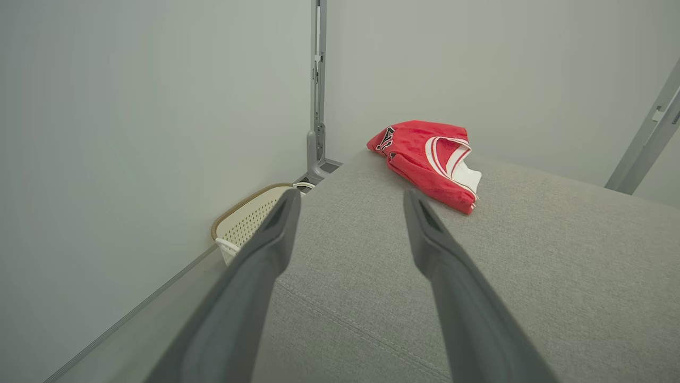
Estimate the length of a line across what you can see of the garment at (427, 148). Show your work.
Actual size ≈ 18.0 cm
Edges: (394, 125), (478, 184)
Size in the image = √((478 − 394)² + (184 − 125)²) = 103 px
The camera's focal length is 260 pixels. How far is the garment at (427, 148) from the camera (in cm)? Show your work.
Depth = focal length × actual size ÷ size in the image = 260 × 18.0 ÷ 103 = 45.4 cm
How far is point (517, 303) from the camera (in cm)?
26.2
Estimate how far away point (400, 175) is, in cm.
42.4
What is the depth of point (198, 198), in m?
0.59
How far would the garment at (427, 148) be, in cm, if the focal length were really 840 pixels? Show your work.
Depth = focal length × actual size ÷ size in the image = 840 × 18.0 ÷ 103 = 146.8 cm
